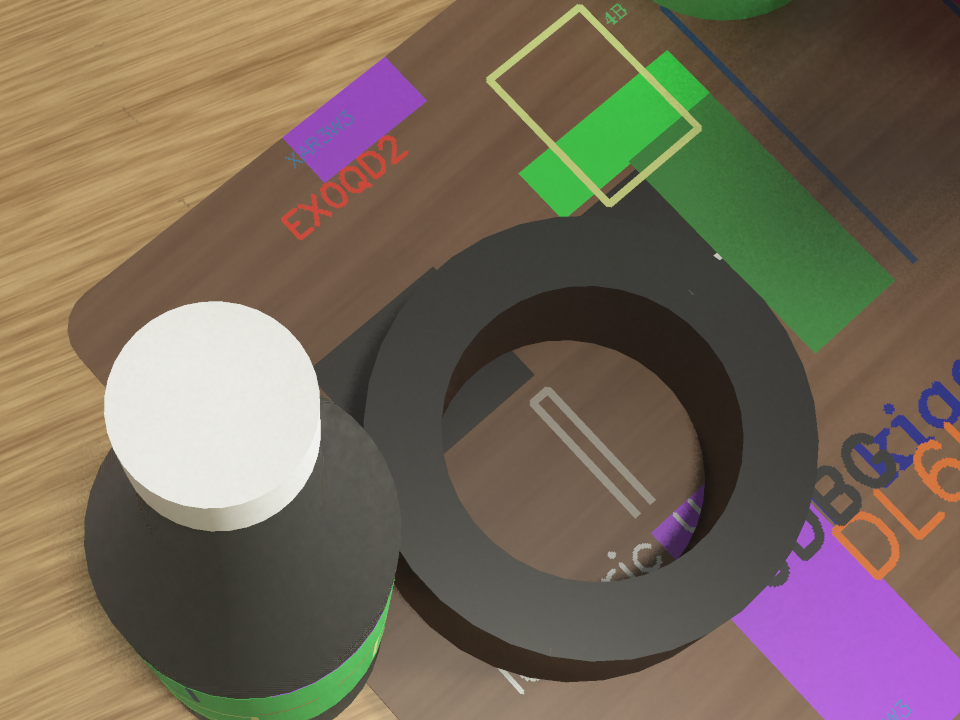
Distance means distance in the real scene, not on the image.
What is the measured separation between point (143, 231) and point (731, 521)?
0.18 m

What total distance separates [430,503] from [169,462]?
19.1cm

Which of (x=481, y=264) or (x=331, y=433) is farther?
(x=481, y=264)

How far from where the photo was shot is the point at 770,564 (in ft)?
1.43

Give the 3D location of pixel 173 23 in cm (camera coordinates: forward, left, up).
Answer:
(51.7, 9.0, 9.8)

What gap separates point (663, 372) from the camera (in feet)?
1.61

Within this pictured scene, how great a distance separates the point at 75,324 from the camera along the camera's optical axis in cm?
48.8

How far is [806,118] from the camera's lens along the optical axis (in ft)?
1.72

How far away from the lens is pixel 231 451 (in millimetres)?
246

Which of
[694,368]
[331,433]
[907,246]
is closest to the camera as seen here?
[331,433]

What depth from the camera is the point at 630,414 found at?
494 millimetres

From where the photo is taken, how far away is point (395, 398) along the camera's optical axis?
17.31 inches

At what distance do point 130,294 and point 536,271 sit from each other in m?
0.12

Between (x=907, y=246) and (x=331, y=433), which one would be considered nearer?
(x=331, y=433)

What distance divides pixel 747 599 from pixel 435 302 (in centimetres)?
10.7

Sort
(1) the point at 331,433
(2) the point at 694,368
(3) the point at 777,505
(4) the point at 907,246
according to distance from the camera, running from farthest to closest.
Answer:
1. (4) the point at 907,246
2. (2) the point at 694,368
3. (3) the point at 777,505
4. (1) the point at 331,433

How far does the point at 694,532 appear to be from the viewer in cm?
48.3

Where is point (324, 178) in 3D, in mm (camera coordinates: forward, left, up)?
(506, 44, 52)

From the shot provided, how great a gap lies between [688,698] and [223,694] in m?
0.17

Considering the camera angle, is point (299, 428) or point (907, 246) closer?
point (299, 428)

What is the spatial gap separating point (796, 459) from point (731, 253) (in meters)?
0.09

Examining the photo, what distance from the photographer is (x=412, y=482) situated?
1.424ft

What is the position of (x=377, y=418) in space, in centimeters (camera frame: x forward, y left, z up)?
(43.8, 2.5, -1.4)
